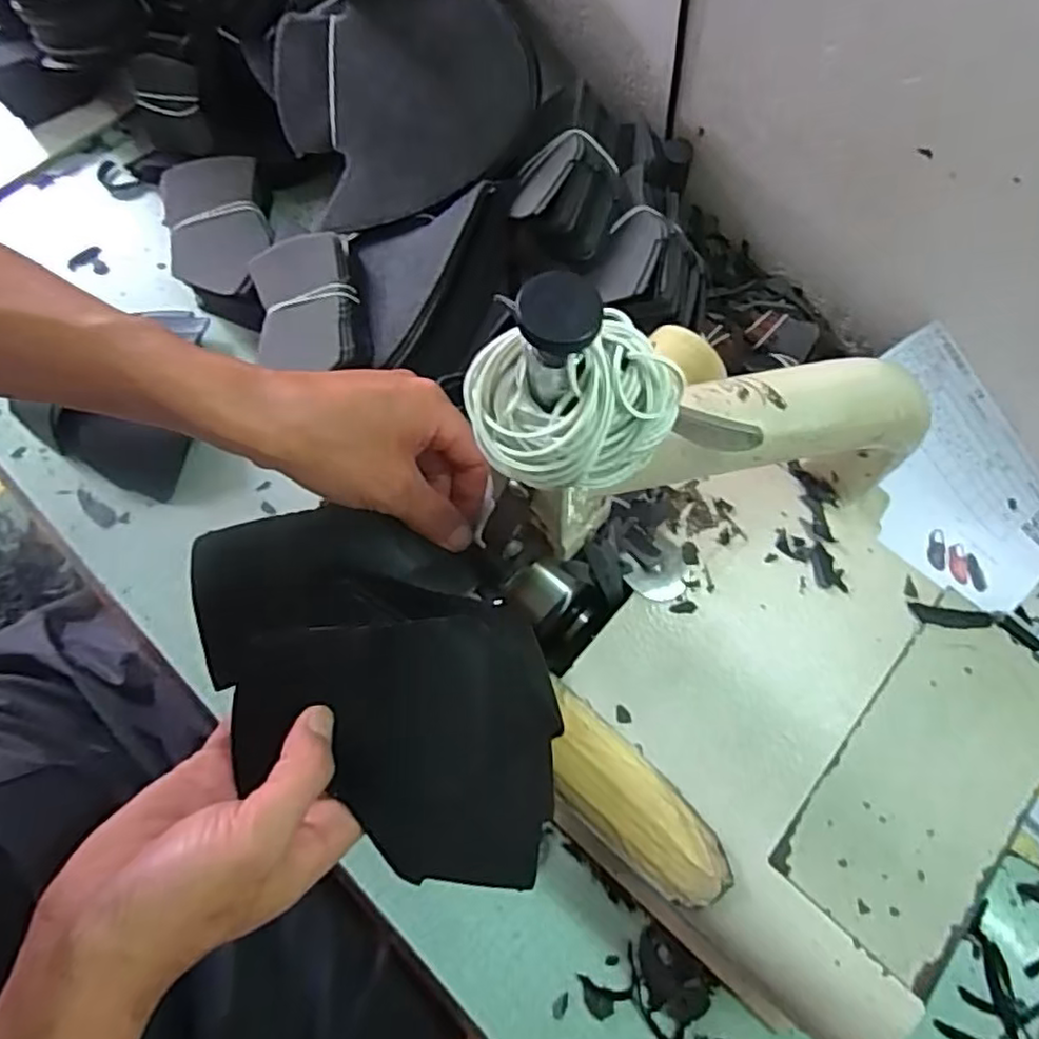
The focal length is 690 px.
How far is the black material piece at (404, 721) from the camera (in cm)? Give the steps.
Edges: (394, 521), (396, 875)
Actual size ≈ 17.3 cm
Size in pixels = √((396 - 394)² + (875 - 521)²) = 354 px
Depth = focal length × actual size / size in pixels = 690 × 17.3 / 354 = 33.7 cm
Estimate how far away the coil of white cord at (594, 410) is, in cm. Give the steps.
Edges: (463, 401), (682, 401)
Actual size ≈ 7.1 cm
Size in pixels = 682 - 463 = 219 px
Depth = focal length × actual size / size in pixels = 690 × 7.1 / 219 = 22.4 cm
